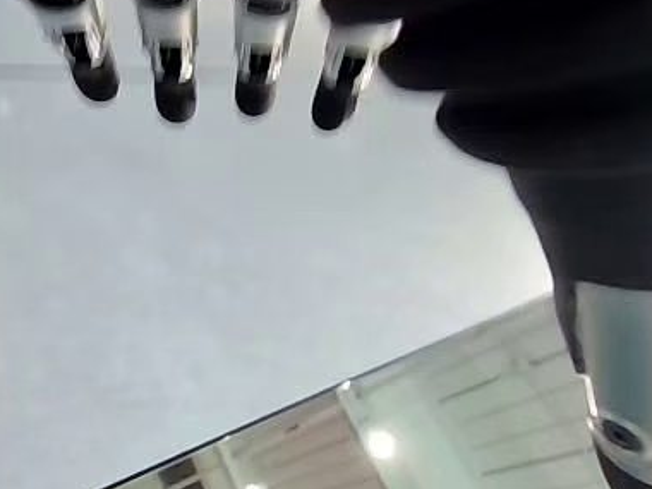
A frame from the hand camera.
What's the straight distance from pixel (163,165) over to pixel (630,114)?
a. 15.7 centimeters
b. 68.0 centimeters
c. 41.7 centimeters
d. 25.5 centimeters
b.
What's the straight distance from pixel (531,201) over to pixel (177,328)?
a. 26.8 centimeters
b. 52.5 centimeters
b.
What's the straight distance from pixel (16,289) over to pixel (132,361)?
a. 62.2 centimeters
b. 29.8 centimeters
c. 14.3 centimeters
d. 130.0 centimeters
c.
